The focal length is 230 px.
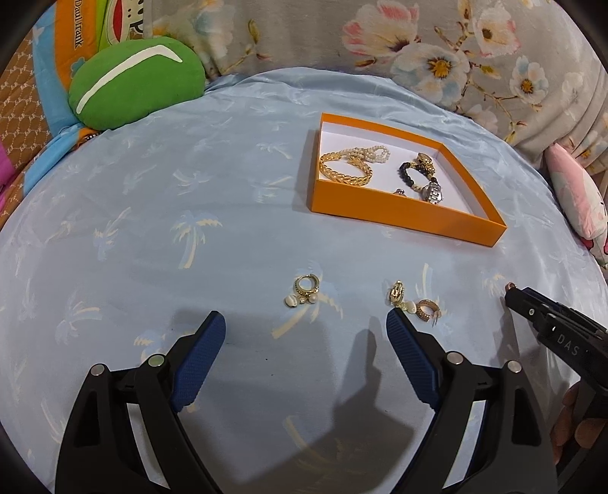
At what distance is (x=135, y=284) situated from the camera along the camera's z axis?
5.08 inches

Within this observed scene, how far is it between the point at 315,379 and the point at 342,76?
0.56m

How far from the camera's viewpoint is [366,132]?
1.051 ft

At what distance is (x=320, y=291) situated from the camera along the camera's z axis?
5.70 inches

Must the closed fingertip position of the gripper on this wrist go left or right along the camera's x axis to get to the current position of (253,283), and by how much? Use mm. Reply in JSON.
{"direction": "left", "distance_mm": 32}

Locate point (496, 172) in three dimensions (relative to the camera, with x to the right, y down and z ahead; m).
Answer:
(0.418, -0.162, 0.363)

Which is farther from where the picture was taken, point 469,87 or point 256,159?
point 469,87

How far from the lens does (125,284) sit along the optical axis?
0.13 metres

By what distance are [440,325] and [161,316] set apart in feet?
0.59

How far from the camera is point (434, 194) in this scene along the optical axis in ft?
0.71

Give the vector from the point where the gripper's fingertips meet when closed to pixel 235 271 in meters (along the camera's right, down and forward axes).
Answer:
(-0.045, -0.019, 0.017)

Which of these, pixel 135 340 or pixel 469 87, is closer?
pixel 135 340

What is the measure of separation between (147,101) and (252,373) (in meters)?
0.54

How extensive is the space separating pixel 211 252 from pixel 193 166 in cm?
13.3

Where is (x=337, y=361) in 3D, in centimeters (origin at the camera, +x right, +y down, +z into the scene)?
(1.8, 6.2, 11.5)

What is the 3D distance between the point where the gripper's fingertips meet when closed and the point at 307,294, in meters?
0.01

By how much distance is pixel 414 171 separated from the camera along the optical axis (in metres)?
0.28

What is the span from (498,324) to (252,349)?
18.8 cm

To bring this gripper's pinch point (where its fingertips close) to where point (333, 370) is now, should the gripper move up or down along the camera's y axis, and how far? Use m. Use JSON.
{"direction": "down", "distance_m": 0.031}

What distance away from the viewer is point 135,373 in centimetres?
6.1

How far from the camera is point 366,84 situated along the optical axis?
42.1 centimetres

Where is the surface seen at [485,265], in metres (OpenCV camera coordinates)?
(0.177, 0.017, 0.177)

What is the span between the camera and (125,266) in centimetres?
13.6

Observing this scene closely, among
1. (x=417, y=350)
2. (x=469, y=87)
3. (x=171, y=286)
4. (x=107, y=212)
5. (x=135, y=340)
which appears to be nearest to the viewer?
(x=417, y=350)

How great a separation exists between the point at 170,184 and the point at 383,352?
0.24 m

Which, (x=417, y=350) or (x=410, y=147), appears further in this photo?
(x=410, y=147)

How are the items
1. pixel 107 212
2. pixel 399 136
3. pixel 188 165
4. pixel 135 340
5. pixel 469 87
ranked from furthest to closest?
pixel 469 87 > pixel 399 136 > pixel 188 165 > pixel 107 212 > pixel 135 340
